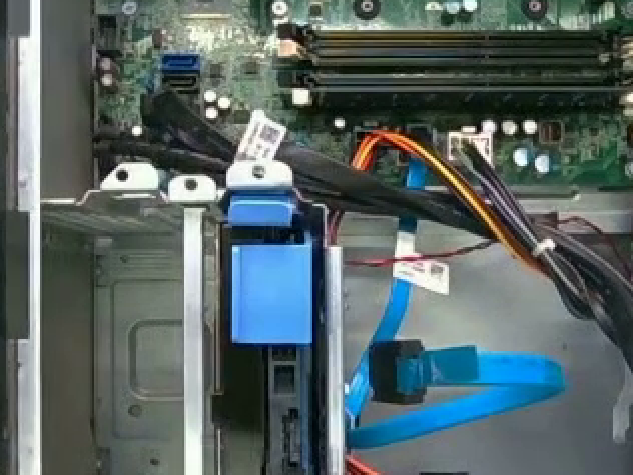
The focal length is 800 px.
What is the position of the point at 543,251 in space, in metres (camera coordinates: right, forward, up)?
(0.084, 0.295, -0.005)

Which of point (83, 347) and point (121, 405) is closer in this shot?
point (83, 347)

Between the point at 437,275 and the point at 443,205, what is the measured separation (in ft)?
0.093

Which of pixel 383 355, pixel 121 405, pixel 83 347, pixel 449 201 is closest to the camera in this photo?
pixel 383 355

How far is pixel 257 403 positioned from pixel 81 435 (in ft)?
0.466

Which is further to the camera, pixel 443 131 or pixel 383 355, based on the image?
pixel 443 131

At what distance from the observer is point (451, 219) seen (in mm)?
302

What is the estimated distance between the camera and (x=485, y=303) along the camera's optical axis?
371mm

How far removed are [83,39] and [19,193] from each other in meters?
0.156

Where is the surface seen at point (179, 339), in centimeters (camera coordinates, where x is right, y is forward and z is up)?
(-6.3, 36.1, -4.7)

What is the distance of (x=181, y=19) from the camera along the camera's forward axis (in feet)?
1.160

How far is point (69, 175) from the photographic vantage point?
0.297 metres

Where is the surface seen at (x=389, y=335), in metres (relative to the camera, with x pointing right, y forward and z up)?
(0.027, 0.298, -0.037)

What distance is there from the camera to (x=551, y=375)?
0.241 meters

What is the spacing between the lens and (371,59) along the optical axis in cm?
34.9

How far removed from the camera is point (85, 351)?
338 millimetres

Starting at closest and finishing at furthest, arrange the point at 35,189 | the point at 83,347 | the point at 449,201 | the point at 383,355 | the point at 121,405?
the point at 35,189, the point at 383,355, the point at 449,201, the point at 83,347, the point at 121,405

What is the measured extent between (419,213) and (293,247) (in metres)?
0.100

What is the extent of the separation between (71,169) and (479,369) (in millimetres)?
168

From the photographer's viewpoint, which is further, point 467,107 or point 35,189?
point 467,107

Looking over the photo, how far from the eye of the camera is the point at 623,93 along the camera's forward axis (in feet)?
1.114

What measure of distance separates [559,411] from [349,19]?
20.3 centimetres

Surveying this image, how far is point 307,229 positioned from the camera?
0.722 ft
